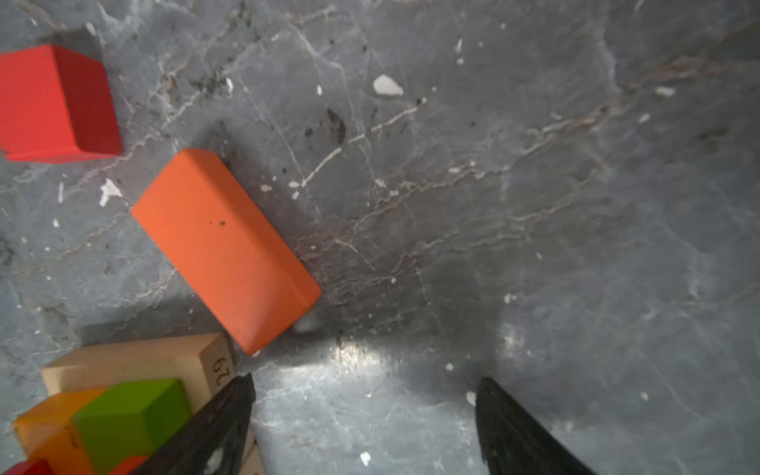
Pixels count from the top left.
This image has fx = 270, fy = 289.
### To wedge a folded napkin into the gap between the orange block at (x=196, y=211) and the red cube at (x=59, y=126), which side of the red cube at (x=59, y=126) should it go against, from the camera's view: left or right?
right

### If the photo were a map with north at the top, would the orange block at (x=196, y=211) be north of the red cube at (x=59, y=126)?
no

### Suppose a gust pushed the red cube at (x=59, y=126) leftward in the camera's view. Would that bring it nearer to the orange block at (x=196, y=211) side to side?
no

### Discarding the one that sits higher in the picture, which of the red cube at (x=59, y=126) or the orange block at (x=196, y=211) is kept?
the orange block

